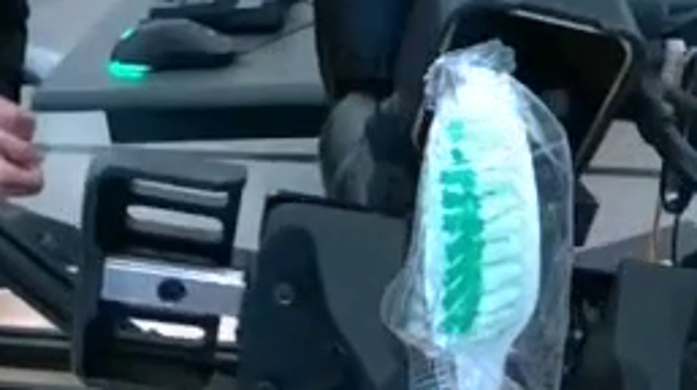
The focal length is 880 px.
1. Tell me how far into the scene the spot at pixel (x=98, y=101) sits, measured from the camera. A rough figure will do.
87cm
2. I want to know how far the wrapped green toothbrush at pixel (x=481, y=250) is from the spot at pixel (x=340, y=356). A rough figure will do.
7cm
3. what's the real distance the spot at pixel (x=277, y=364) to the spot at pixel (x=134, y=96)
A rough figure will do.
71cm
